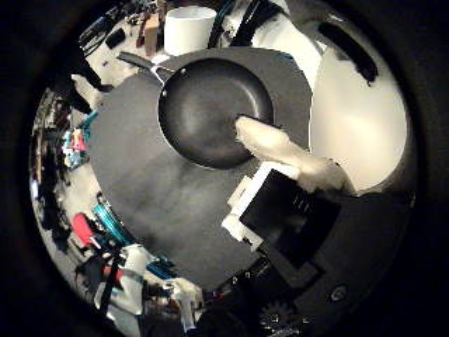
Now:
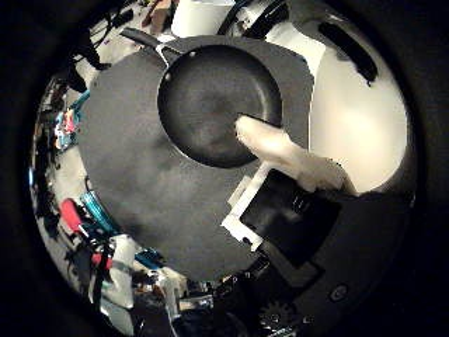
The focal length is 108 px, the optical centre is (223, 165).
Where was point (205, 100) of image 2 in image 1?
[201, 109]
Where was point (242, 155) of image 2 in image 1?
[241, 155]
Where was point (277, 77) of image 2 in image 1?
[266, 79]
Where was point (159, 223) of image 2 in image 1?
[168, 230]
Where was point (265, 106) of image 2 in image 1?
[257, 109]
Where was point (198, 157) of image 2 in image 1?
[199, 160]
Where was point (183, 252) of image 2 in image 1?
[193, 259]
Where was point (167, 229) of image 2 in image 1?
[176, 236]
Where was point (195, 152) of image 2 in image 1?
[196, 156]
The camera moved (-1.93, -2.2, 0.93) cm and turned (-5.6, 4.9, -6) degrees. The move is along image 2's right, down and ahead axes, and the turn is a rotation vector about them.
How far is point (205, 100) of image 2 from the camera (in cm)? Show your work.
In image 1: (201, 109)
Lens distortion: too large to triangulate
Depth by eye ≈ 21.9 cm
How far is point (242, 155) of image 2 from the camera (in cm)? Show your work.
In image 1: (241, 155)
Lens distortion: small
With the camera's turn undone = (241, 155) rotated by (5.6, -4.9, 6) degrees = (233, 146)
Disparity in x = 233 - 242 = -9 px, too small to triangulate
Depth by eye ≈ 24.9 cm
